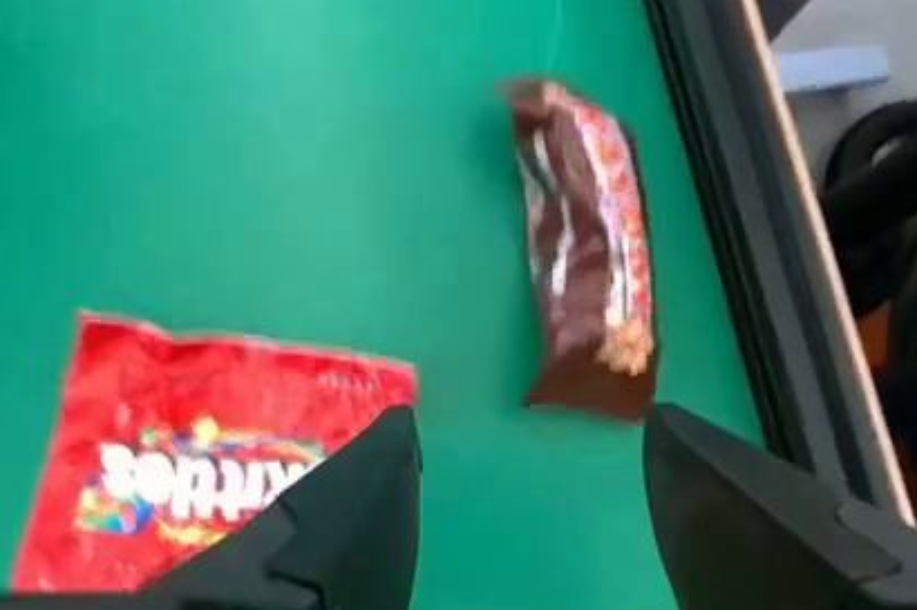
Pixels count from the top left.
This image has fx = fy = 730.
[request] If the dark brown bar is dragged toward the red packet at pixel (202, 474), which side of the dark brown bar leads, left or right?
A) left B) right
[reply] A
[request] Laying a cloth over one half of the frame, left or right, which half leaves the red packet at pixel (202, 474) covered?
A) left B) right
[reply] A
